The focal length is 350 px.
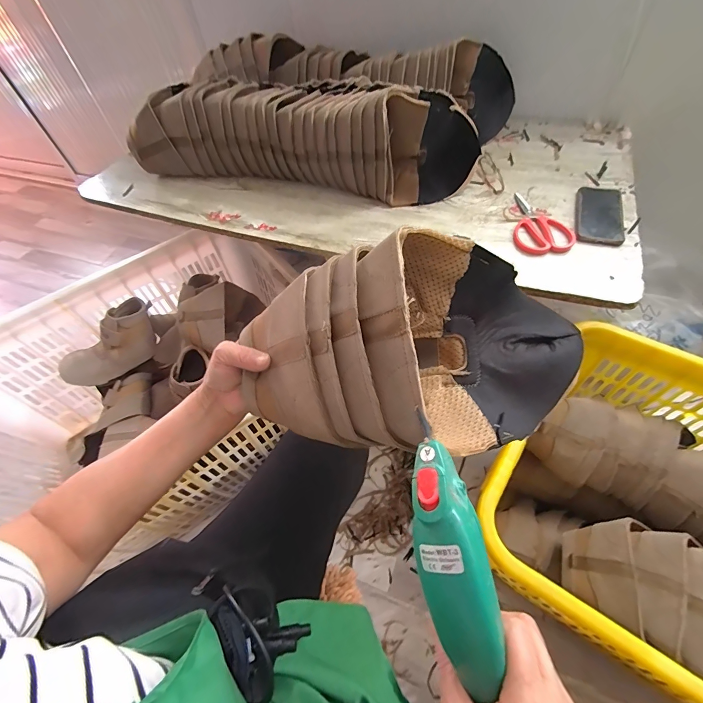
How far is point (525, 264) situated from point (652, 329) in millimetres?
556

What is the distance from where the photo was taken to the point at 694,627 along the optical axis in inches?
20.31

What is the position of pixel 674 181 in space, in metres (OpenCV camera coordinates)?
(0.880, -0.463, 0.962)

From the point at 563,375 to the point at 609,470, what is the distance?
486 mm

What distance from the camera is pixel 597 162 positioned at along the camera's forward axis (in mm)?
781

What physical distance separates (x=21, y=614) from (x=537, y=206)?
88.0cm

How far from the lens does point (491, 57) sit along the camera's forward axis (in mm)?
771

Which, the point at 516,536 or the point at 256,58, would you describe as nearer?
the point at 516,536

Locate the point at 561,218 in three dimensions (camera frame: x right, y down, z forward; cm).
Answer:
(40.1, -25.4, 67.3)

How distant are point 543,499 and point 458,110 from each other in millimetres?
832

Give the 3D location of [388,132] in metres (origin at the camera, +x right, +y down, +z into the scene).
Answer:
(0.067, -0.404, 0.651)

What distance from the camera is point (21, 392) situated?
0.95 m

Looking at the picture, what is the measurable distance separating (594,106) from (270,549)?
1198mm

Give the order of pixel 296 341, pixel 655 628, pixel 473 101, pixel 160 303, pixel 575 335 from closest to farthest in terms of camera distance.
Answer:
pixel 296 341 < pixel 575 335 < pixel 655 628 < pixel 473 101 < pixel 160 303

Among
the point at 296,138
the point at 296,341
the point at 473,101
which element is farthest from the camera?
the point at 473,101

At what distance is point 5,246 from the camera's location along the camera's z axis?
1963 mm

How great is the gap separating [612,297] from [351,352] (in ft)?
1.65

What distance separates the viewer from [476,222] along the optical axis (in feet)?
2.28

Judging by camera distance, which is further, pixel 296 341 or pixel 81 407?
pixel 81 407

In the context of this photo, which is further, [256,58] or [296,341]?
[256,58]

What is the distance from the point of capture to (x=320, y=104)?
2.251ft

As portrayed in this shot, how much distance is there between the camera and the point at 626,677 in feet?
2.24

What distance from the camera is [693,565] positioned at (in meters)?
0.55
